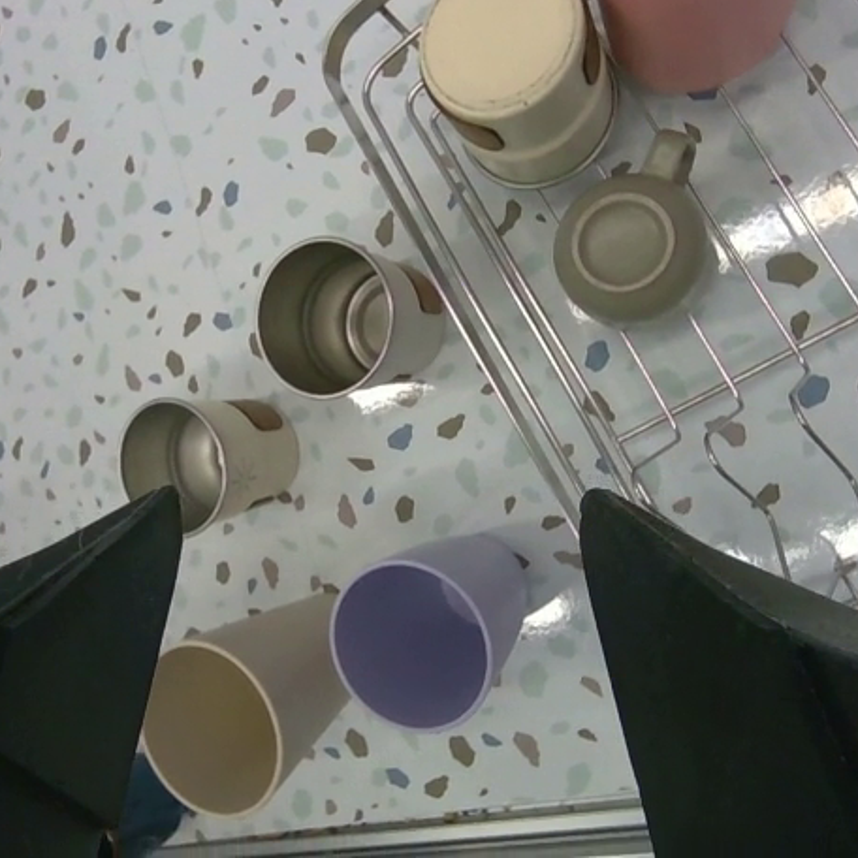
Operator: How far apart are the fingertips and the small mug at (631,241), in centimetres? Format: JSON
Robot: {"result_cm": 20}
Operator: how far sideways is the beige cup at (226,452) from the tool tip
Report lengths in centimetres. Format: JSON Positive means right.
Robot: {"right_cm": -8}
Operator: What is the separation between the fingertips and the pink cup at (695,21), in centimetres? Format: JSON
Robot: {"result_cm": 24}
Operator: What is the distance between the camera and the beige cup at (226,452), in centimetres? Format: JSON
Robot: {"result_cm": 39}
